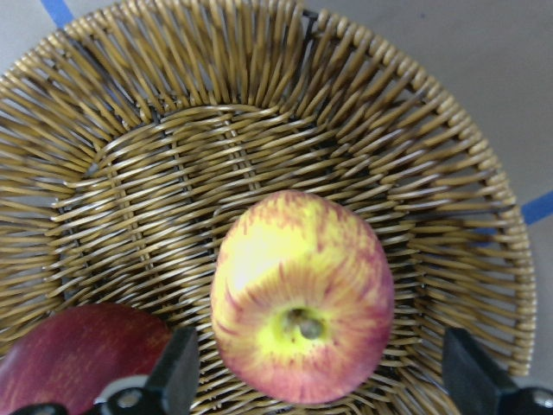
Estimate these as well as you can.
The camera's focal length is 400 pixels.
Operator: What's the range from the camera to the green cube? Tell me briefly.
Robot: I can't answer that: there isn't a green cube in the photo.
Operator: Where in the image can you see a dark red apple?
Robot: (79, 354)
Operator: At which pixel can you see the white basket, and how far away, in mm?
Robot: No white basket in view, so I can't say.
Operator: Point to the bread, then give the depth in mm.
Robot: The camera can't see the bread from here.
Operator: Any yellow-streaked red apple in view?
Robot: Yes.
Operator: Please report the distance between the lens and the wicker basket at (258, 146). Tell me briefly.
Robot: Roughly 191 millimetres from the viewpoint.
